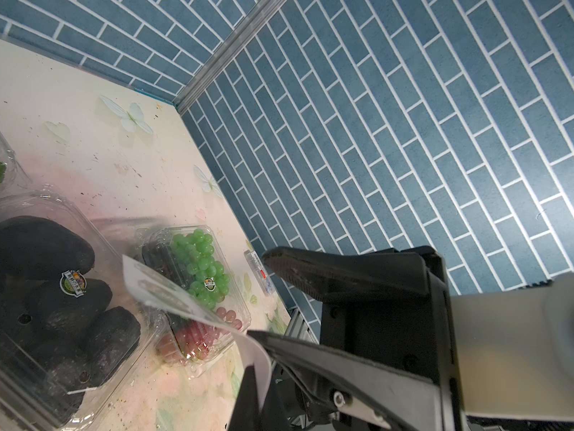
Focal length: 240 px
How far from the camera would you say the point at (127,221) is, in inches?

14.6

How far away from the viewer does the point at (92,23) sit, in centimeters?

42.1

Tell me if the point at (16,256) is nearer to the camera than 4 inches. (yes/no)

No

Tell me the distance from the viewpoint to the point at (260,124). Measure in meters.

0.687

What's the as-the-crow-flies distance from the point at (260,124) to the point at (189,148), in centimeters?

20.7

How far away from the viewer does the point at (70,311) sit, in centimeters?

20.1

